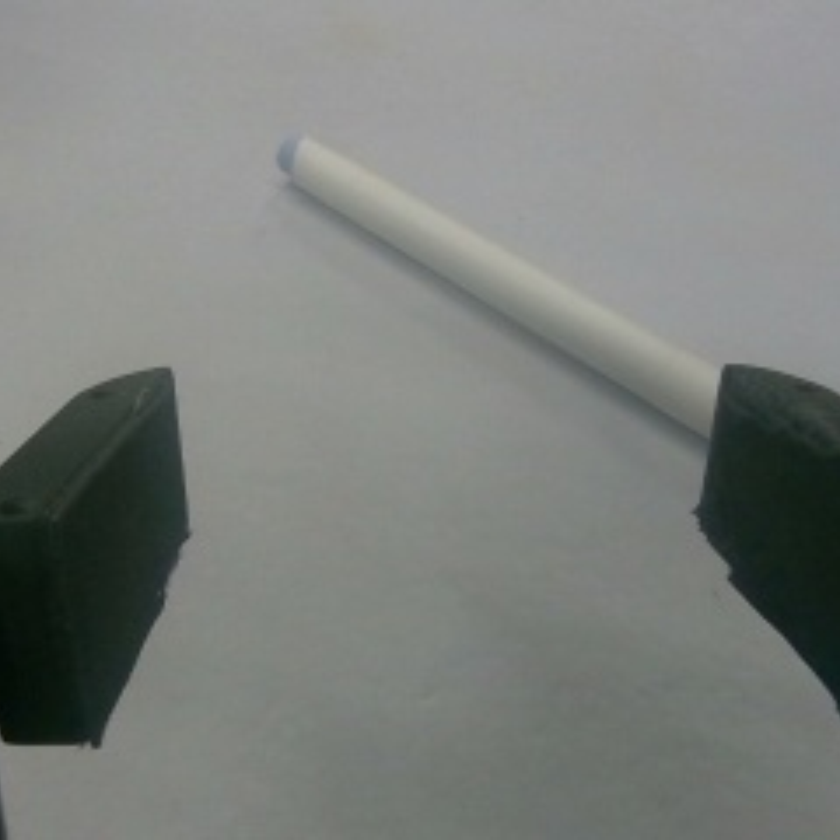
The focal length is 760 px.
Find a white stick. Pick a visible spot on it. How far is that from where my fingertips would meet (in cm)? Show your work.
Where the fingertips would meet: at (451, 464), depth ≈ 11.2 cm
White stick: at (491, 278), depth ≈ 17.3 cm
Forward = object depth − fingertip depth = 17.3 − 11.2 = 6.1 cm
Right of the fingertips ≈ 1.4 cm
Down from the fingertips ≈ -3.9 cm
Straight-line distance = √(forward² + right² + down²) = √(6.1² + 1.4² + (-3.9)²) = 7.4 cm
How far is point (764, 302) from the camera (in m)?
0.173
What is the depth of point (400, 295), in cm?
18.4
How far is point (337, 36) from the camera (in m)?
0.253
